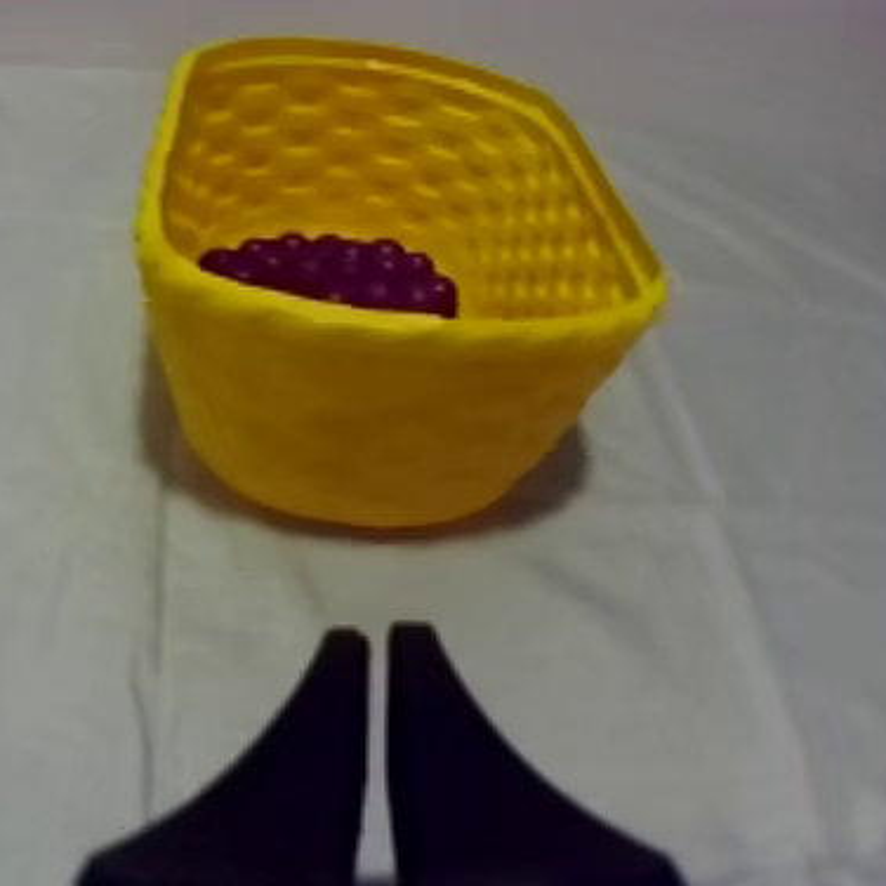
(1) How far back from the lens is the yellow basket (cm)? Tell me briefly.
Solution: It's 28.3 centimetres away.
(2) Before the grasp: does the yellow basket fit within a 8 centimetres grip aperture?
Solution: no
